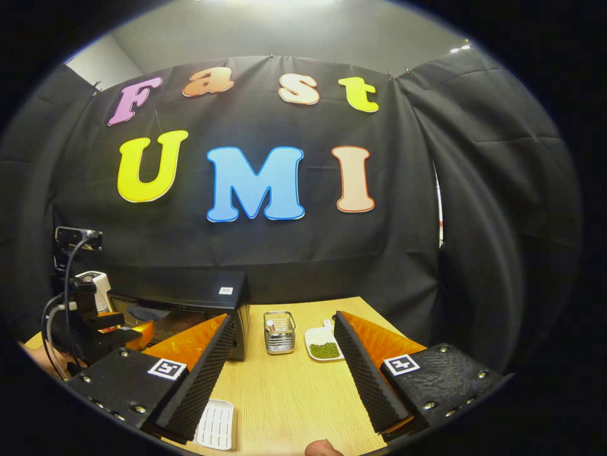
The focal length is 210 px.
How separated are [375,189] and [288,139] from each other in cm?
40.3

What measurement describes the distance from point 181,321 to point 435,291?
3.210 feet

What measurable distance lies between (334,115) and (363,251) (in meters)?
0.648

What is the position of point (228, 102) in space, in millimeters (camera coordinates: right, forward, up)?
(-279, 626, 576)

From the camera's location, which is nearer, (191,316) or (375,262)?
(191,316)

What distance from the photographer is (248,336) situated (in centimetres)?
45.9

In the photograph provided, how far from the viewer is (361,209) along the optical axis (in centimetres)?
75.5

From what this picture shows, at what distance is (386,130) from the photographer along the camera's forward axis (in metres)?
0.799

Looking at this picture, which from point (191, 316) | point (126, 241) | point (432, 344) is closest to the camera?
point (191, 316)

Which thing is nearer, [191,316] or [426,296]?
[191,316]

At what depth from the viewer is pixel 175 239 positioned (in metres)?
0.588

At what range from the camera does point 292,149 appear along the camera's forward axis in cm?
69.0

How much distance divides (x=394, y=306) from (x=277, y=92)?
45.37 inches

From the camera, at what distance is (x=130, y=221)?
54.0 cm

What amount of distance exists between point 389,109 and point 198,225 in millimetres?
1075

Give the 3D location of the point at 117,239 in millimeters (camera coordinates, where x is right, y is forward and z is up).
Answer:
(-697, 525, -46)

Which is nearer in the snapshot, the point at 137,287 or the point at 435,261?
the point at 137,287

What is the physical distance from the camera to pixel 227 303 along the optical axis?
12.99 inches

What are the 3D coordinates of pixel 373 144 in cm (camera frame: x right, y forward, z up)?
(31.1, 77.7, 40.5)

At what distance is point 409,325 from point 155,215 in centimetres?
117.8

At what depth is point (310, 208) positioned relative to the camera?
704 millimetres

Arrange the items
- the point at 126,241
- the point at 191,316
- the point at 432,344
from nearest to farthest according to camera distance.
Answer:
the point at 191,316 < the point at 126,241 < the point at 432,344

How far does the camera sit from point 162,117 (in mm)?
554
